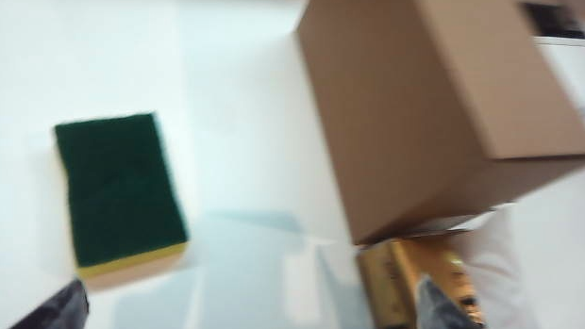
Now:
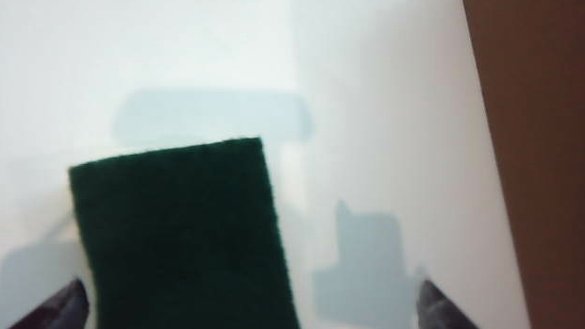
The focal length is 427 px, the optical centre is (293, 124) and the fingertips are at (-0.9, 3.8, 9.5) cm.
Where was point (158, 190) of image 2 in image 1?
[97, 137]
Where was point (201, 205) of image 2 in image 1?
[120, 144]
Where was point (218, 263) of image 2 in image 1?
[130, 170]
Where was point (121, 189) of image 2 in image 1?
[78, 135]
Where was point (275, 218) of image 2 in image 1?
[160, 151]
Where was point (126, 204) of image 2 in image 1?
[81, 141]
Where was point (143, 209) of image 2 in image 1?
[90, 144]
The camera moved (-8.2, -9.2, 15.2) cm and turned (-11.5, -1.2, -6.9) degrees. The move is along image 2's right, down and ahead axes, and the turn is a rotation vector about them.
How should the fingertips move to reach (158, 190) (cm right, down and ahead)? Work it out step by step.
In image 1: (97, 137)
Lens distortion: small
Corrected for the turn = (97, 137) rotated by (11.5, 1.2, 6.9) degrees = (109, 27)
Disparity in y = 27 − 190 = -163 px
Pixels from centre = 27 − 124 = -97 px
Depth = (focal length × move down − pixels from centre × move ahead) ÷ disparity = (427 × (-9.2) − (-97) × 15.2) ÷ (-163) = (-3928.4 − (-1474.4)) ÷ (-163) = -2454 ÷ (-163) = 15.1 cm
Right of the camera = (x − centre x) × depth ÷ focal length = (158 − 293) × 15.1 ÷ 427 = -4.8 cm
Down from the camera = (y − centre y) × depth ÷ focal length = (190 − 124) × 15.1 ÷ 427 = 2.3 cm
From the fingertips = (right, down, depth) − fingertips = (-4.8, 2.3, 15.1) − (-0.9, 3.8, 9.5) = (-3.9, -1.5, 5.6) cm
Is that point where the fingertips would close? no
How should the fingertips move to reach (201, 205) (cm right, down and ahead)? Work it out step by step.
In image 1: (120, 144)
Lens distortion: small
Corrected for the turn = (120, 144) rotated by (11.5, 1.2, 6.9) degrees = (132, 37)
Disparity in y = 37 − 205 = -168 px
Pixels from centre = 37 − 124 = -87 px
Depth = (focal length × move down − pixels from centre × move ahead) ÷ disparity = (427 × (-9.2) − (-87) × 15.2) ÷ (-168) = (-3928.4 − (-1322.4)) ÷ (-168) = -2606 ÷ (-168) = 15.5 cm
Right of the camera = (x − centre x) × depth ÷ focal length = (201 − 293) × 15.5 ÷ 427 = -3.3 cm
Down from the camera = (y − centre y) × depth ÷ focal length = (205 − 124) × 15.5 ÷ 427 = 2.9 cm
From the fingertips = (right, down, depth) − fingertips = (-3.3, 2.9, 15.5) − (-0.9, 3.8, 9.5) = (-2.4, -0.9, 6.0) cm
Is that point where the fingertips would close? no
